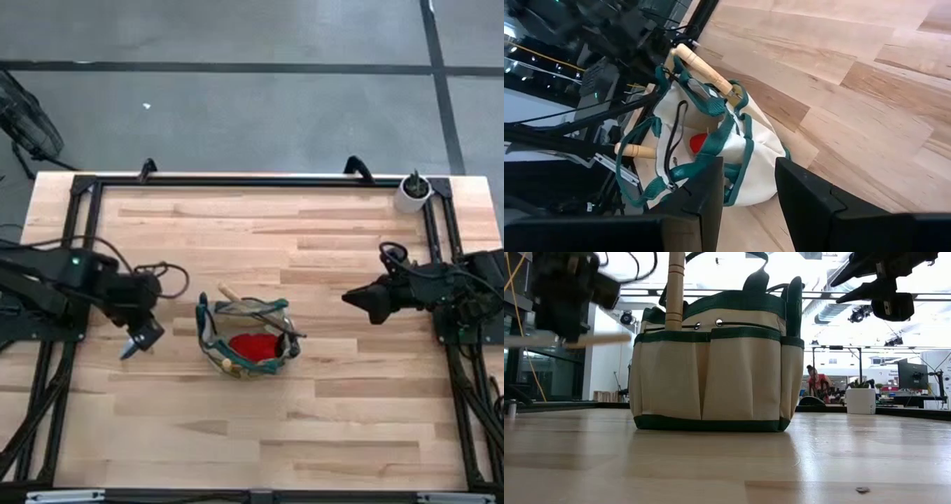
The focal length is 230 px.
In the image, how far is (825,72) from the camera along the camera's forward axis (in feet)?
1.08

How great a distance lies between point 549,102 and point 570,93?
0.954 feet

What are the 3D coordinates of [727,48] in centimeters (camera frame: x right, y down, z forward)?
(-1.0, -18.5, 53.4)

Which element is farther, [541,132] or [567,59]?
[567,59]

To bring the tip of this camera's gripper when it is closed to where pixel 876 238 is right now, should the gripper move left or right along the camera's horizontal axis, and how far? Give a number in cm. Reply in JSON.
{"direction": "right", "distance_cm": 1.7}

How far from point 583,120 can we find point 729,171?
1.836 feet

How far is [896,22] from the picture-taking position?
0.919ft

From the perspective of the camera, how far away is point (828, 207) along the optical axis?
6.0 centimetres

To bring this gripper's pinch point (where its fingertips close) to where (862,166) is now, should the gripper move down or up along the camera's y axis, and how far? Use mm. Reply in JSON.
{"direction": "down", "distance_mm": 28}

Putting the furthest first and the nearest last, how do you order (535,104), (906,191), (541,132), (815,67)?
(535,104)
(541,132)
(815,67)
(906,191)

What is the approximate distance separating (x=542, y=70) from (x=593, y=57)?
2.39 metres

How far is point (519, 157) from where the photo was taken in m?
2.64

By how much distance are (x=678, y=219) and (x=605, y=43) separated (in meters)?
0.44

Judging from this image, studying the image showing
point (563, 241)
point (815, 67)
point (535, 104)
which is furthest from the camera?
point (535, 104)

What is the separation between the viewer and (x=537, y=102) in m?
3.06

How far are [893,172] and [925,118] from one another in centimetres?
6.3

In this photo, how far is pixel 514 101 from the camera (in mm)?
2910

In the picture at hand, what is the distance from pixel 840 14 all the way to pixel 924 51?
13.6 centimetres

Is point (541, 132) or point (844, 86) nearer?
point (844, 86)

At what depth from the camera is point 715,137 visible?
23.8 centimetres

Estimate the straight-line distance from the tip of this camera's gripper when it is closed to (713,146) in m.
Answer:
0.13

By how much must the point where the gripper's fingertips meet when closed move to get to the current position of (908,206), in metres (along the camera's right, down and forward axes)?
(0.163, 0.060, 0.111)

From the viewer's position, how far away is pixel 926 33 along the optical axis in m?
0.25

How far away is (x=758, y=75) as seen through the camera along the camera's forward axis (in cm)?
42.9

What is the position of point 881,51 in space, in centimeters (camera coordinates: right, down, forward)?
(18.8, -9.5, 28.2)

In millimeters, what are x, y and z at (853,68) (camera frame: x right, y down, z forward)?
(163, -78, 302)
